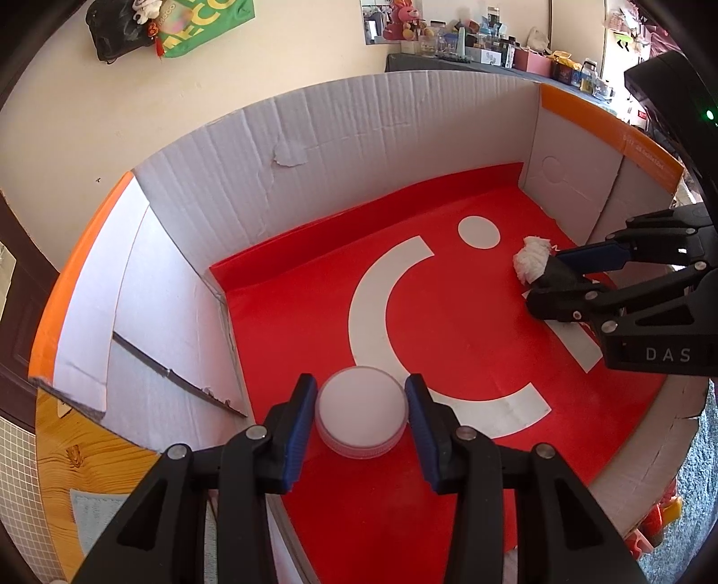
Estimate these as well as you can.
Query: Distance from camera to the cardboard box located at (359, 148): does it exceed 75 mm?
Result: yes
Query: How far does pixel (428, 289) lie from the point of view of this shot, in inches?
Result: 6.1 in.
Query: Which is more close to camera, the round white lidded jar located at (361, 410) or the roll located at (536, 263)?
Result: I'd say the round white lidded jar.
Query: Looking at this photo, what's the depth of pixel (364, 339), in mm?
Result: Somewhere near 142 mm.
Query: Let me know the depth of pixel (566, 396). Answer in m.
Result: 0.111 m, roughly.
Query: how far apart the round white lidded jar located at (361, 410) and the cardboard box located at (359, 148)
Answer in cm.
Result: Roughly 14.6 cm.
